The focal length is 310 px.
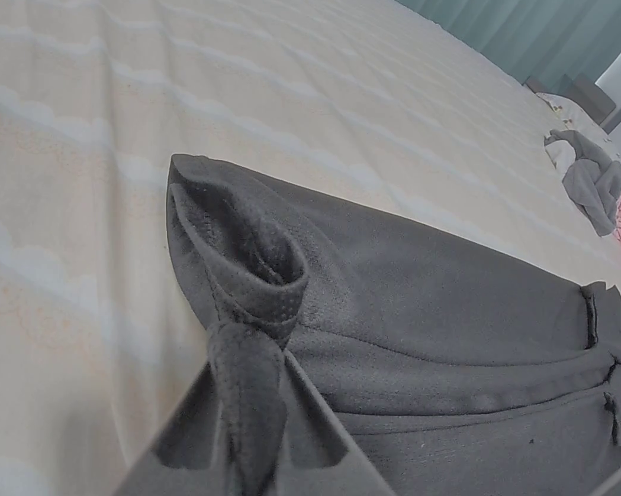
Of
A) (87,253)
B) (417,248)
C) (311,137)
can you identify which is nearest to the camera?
(87,253)

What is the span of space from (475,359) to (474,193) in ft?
0.588

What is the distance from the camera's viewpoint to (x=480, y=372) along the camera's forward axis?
0.171 m

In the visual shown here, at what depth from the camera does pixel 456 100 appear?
44.0 cm

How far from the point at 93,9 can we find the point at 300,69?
0.695 feet

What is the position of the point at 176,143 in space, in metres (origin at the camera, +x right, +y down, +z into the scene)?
(-0.077, -0.059, 0.158)

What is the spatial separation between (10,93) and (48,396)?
17.2 cm

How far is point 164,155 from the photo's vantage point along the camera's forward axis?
5.94 inches

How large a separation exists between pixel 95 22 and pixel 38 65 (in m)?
0.083

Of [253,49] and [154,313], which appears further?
[253,49]

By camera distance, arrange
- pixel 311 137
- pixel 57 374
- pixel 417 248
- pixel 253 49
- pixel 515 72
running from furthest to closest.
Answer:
pixel 515 72 → pixel 253 49 → pixel 311 137 → pixel 417 248 → pixel 57 374

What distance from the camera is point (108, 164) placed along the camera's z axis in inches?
5.12

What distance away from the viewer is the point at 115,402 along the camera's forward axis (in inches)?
3.56

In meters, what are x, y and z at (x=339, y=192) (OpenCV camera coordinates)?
(0.019, -0.036, 0.200)

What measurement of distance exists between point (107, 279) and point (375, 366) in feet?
0.396

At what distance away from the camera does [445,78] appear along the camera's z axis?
1.625ft

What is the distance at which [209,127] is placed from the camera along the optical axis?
0.176 meters

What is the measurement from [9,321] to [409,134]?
0.330m

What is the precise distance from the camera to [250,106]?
204mm

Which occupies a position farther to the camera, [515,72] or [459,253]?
[515,72]

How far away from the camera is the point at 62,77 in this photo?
13.6cm

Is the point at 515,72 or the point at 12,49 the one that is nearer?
the point at 12,49

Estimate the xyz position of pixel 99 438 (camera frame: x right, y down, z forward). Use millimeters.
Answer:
(-67, 69, 83)
